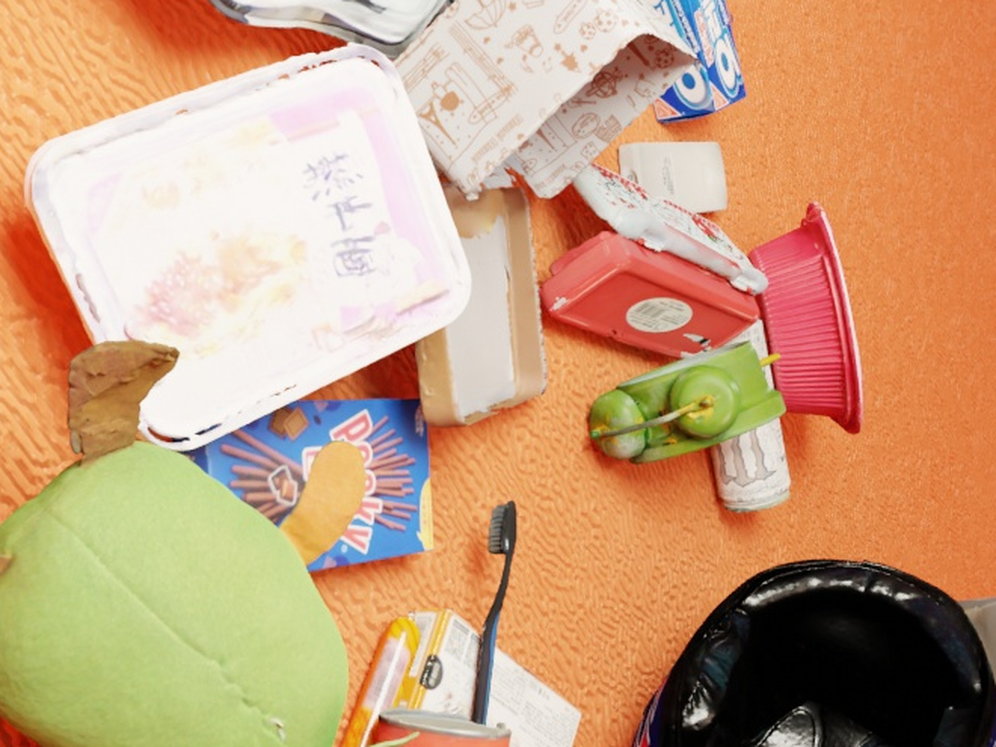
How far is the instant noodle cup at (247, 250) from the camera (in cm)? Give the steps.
Opposite edges: (75, 306), (428, 148)
Actual size across the line of sight ≈ 17.2 cm
Apparent size = √((428 - 75)² + (306 - 148)²) = 387 px
Focal length ≈ 1380 px
Depth = focal length · actual size / apparent size = 1380 · 17.2 / 387 = 61.3 cm
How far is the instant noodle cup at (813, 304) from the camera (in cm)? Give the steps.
Opposite edges: (810, 203), (852, 432)
Actual size across the line of sight ≈ 18.9 cm
Apparent size = √((852 - 810)² + (432 - 203)²) = 233 px
Depth = focal length · actual size / apparent size = 1380 · 18.9 / 233 = 111.9 cm
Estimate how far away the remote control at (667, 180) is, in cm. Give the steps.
Opposite edges: (620, 173), (725, 173)
Actual size across the line of sight ≈ 8.0 cm
Apparent size = 725 - 620 = 105 px
Depth = focal length · actual size / apparent size = 1380 · 8.0 / 105 = 105.1 cm
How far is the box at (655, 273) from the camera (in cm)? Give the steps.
Opposite edges: (568, 253), (759, 318)
Actual size across the line of sight ≈ 14.0 cm
Apparent size = √((759 - 568)² + (318 - 253)²) = 202 px
Depth = focal length · actual size / apparent size = 1380 · 14.0 / 202 = 95.6 cm
